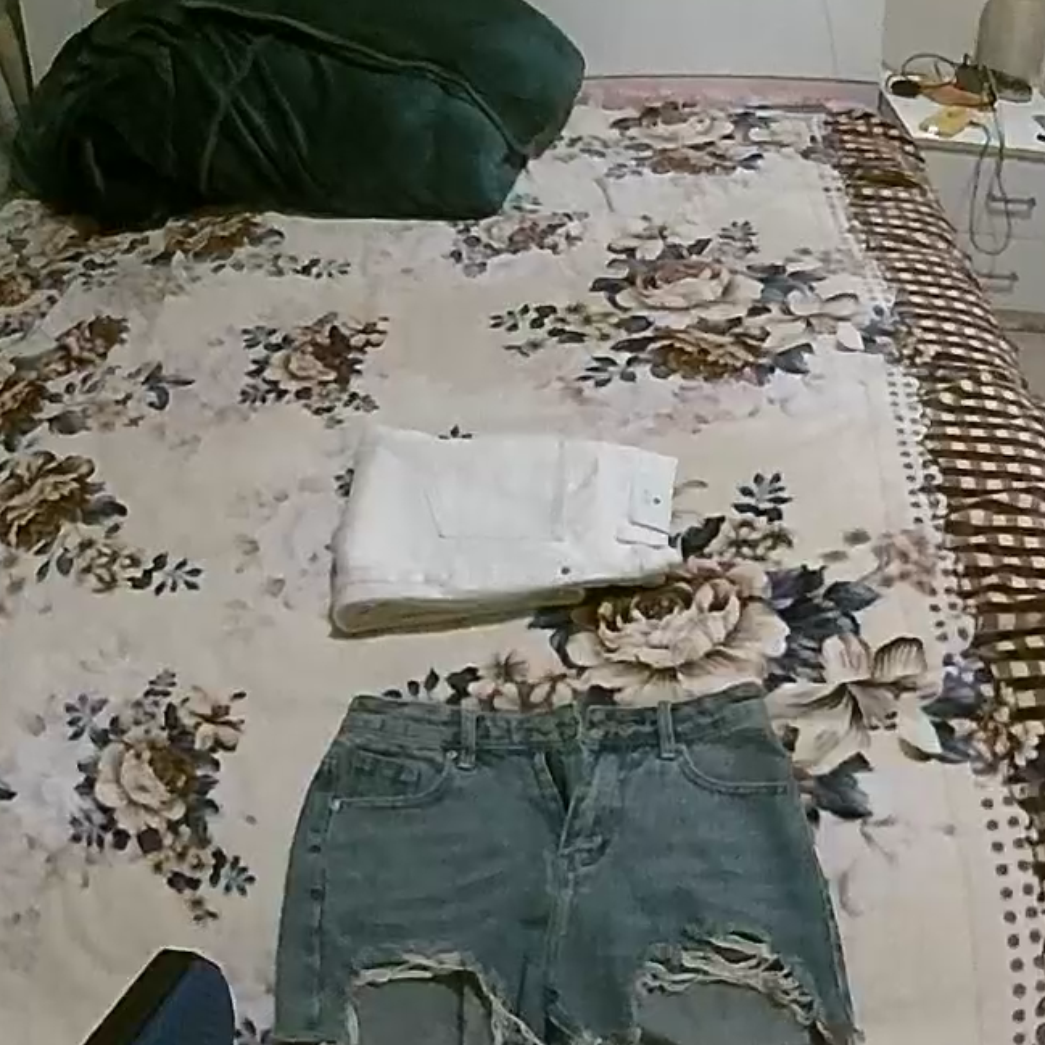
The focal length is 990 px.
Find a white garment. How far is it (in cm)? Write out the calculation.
Position in the image: (454, 528)
Edge pixels: (338, 528), (669, 528)
Apparent span = 669 − 338 = 331 px
Physical span ≈ 34.4 cm
Distance = focal length × physical span ÷ apparent span = 990 × 34.4 ÷ 331 = 102.9 cm
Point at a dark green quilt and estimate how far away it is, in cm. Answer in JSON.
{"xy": [329, 78], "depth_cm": 137.6}
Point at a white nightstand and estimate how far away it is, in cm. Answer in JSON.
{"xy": [1026, 223], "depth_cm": 189.3}
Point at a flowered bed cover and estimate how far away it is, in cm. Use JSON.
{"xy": [33, 586], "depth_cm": 99.5}
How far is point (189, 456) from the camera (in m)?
1.118
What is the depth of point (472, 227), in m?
1.441
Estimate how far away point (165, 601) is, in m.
0.982
